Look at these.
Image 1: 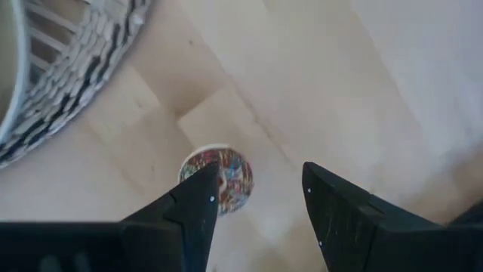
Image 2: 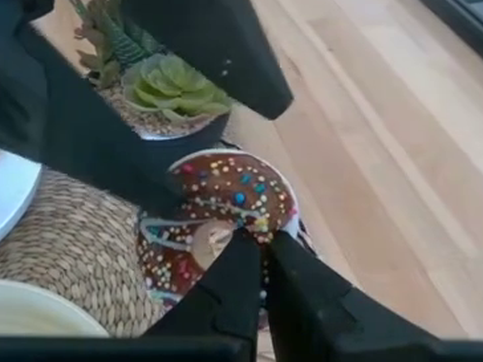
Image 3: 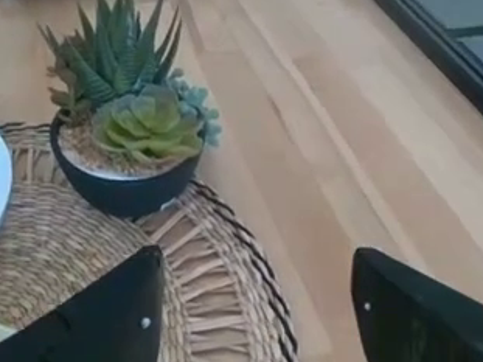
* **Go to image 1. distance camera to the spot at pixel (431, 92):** 18.5 cm
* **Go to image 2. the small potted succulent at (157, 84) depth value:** 26.5 cm
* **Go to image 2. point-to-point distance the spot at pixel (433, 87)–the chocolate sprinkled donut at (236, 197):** 35.6 cm
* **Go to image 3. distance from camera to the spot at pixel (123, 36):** 31.9 cm
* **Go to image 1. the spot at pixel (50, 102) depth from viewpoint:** 15.4 cm
